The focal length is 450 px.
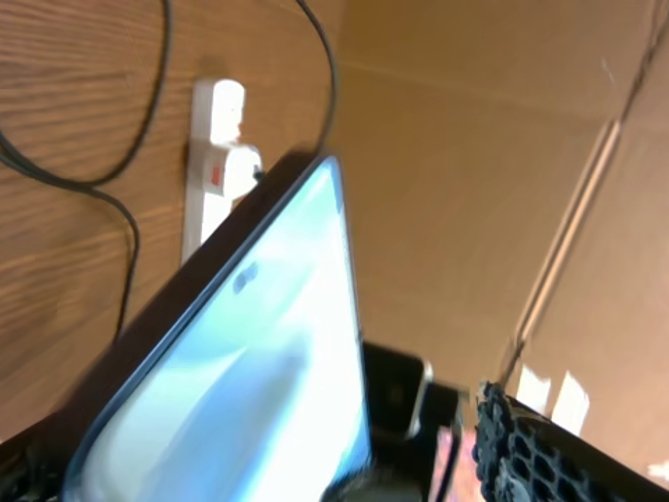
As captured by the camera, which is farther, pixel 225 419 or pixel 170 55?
pixel 170 55

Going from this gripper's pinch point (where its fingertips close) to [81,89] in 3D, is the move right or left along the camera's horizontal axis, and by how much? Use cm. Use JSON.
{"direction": "left", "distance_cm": 16.3}

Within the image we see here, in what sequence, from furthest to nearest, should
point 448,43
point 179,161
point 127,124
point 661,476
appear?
point 661,476 > point 448,43 > point 179,161 > point 127,124

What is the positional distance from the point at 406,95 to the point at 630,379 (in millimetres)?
602

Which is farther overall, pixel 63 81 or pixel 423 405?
pixel 63 81

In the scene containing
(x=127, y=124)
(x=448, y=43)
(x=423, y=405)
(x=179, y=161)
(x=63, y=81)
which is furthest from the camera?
(x=448, y=43)

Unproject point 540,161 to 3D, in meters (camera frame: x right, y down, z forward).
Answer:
(0.319, -0.140, 0.727)

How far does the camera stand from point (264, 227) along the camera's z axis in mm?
79

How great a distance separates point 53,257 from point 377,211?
1.923ft

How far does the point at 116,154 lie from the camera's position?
1.120 ft

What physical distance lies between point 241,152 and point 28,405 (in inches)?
10.82

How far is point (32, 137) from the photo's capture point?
0.268 m

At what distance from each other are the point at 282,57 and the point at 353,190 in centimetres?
30.4

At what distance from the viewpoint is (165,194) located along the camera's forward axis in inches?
16.50

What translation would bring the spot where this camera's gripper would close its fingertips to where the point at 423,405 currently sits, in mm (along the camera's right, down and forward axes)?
(52, 44, 137)

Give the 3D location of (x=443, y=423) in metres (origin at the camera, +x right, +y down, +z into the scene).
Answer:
(0.054, 0.086, 0.228)

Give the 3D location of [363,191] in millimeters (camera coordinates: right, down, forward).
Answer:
(50, -106, 821)

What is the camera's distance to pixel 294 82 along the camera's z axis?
63.7 centimetres

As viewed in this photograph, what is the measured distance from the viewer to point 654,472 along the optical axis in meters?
0.818

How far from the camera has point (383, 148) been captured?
0.790m

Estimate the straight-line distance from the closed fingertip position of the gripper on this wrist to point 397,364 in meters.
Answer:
0.152

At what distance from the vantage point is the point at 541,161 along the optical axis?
726 mm

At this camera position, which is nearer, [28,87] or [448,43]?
[28,87]

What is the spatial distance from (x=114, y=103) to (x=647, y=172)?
722mm

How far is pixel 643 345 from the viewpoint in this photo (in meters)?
0.761

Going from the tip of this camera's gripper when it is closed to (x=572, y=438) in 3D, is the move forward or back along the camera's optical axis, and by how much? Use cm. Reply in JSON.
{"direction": "back", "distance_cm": 2.1}

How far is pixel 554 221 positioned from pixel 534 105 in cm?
18.3
